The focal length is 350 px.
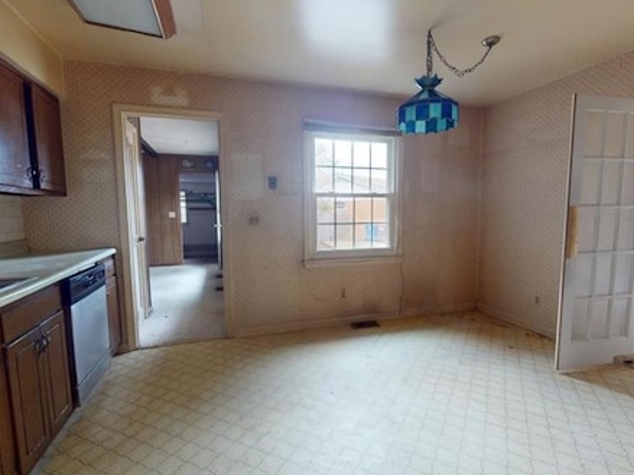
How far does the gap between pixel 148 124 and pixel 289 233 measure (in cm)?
300

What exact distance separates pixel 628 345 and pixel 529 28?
2.48 metres

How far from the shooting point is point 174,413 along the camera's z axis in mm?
2162

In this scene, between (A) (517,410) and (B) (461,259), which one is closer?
(A) (517,410)

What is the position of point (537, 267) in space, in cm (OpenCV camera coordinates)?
(218, 30, 333)

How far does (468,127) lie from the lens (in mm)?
3930

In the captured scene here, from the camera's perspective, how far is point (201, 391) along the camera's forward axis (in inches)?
94.6

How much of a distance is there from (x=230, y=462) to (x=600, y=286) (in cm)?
279

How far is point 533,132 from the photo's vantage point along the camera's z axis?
10.9 ft

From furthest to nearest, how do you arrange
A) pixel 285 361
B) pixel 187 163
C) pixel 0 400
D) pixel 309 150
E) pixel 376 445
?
pixel 187 163 > pixel 309 150 > pixel 285 361 > pixel 376 445 > pixel 0 400

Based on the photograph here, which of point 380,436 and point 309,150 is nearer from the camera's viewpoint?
point 380,436

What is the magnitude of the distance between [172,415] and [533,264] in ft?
11.0

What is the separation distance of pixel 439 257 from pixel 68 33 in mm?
3755

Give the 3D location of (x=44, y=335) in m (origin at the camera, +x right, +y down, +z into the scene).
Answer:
(-1.33, 0.48, 1.78)

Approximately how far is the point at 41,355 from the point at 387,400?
1905mm

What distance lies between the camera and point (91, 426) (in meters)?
2.05

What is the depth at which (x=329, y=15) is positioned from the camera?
2137 millimetres

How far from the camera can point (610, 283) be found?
100 inches

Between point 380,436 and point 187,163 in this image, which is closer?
point 380,436

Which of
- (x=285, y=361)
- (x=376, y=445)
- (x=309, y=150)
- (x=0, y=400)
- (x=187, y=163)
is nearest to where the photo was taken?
(x=0, y=400)

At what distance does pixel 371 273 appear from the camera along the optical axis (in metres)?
3.75

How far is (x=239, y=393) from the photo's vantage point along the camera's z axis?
2.36 metres

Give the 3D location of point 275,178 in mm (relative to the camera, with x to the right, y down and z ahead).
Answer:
(-388, -558, 3375)
